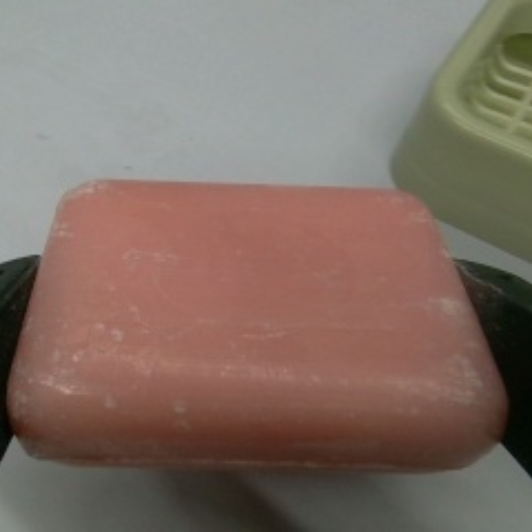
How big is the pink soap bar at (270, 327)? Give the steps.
True size: about 7.0 cm
Edges: (27, 319), (481, 334)
Apparent size = sqrt((481 - 27)^2 + (334 - 319)^2) = 454 px
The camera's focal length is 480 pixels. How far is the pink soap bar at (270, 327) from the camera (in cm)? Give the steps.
Distance from the camera = focal length * true size / apparent size = 480 * 7.0 / 454 = 7.4 cm
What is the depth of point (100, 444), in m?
0.07
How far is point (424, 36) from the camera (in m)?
0.20
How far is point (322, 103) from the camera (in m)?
0.18
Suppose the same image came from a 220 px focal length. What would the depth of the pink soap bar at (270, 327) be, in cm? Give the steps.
Distance from the camera = focal length * true size / apparent size = 220 * 7.0 / 454 = 3.4 cm
